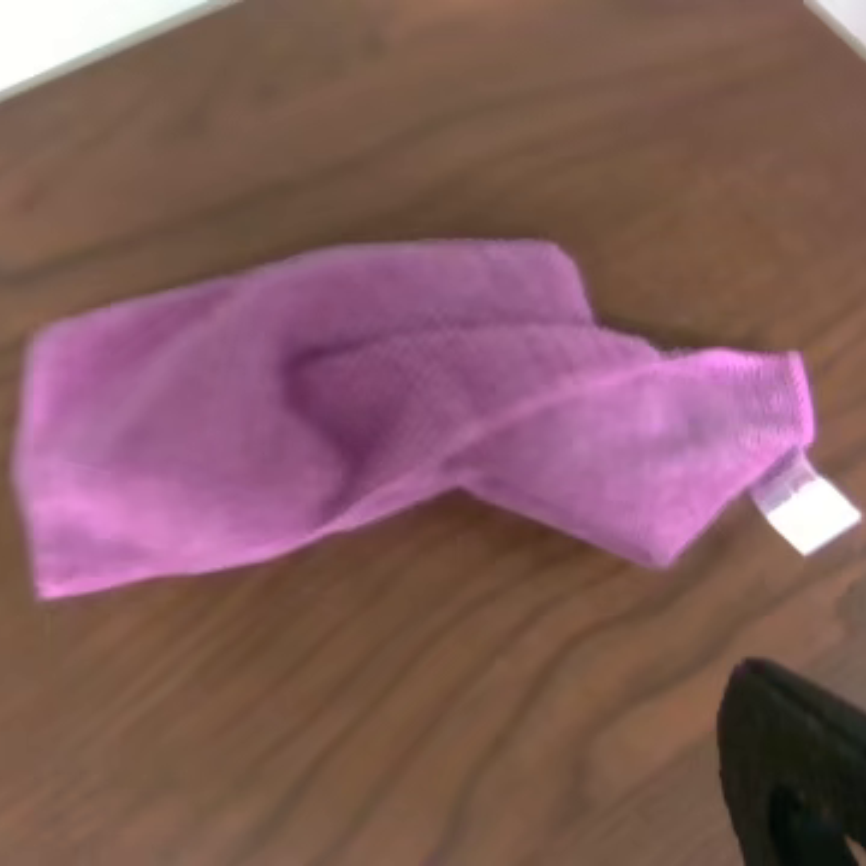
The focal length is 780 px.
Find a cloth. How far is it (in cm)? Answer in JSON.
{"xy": [280, 398], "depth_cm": 23.3}
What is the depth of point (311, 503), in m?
0.234
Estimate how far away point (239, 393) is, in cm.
23.2
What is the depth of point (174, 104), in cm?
32.8
